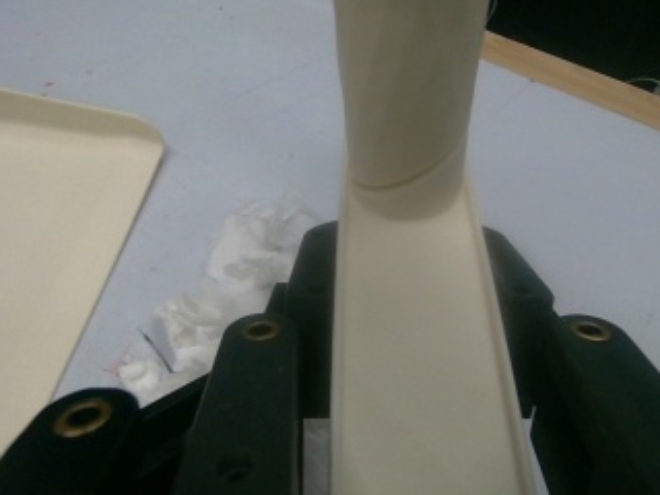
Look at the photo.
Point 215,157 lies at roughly 23.2 centimeters from the camera.
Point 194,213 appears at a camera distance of 20.5 centimeters.
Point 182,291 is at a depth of 17.6 centimeters.
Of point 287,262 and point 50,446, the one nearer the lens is point 50,446.
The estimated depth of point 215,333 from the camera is 16.3 centimeters.
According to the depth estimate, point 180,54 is 30.2 centimeters from the camera.
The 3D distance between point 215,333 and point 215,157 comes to 10.4 centimeters.
